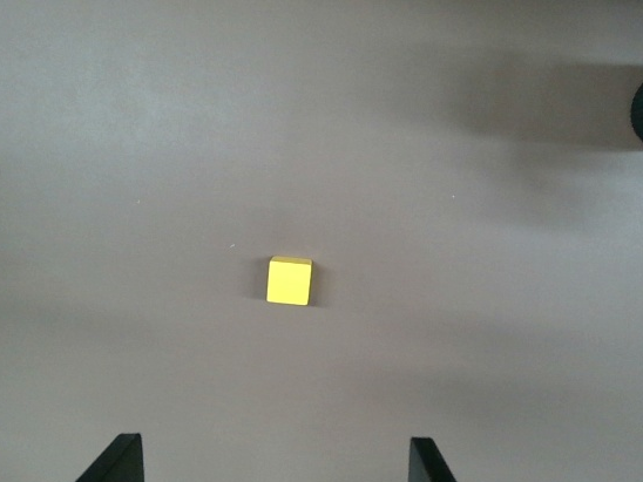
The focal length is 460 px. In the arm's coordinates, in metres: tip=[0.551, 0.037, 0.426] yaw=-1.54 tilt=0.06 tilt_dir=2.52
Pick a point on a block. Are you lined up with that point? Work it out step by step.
Block: pixel (289, 282)
Going straight down, the gripper lands at: (310, 280)
Gap right in the picture ≈ -0.025 m
Gap up in the picture ≈ -0.002 m
Picture right, in the arm's axes = (cos(yaw), sin(yaw)) = (cos(-1.54), sin(-1.54)) = (0.031, -1.000)
Picture up, in the arm's axes = (-sin(yaw), cos(yaw)) = (1.000, 0.031)
Move = gap right × picture right + gap up × picture up = -0.025 × (0.031, -1.000) + (-0.002) × (1.000, 0.031) = (-0.003, 0.025) m
New position = tip + move = (0.551, 0.037) + (-0.003, 0.025) = (0.548, 0.062) m
Distance to move = √((-0.003)² + 0.025²) = 0.025 m
Lined up (within 0.02 m)? 0.025 ≥ 0.02, so no
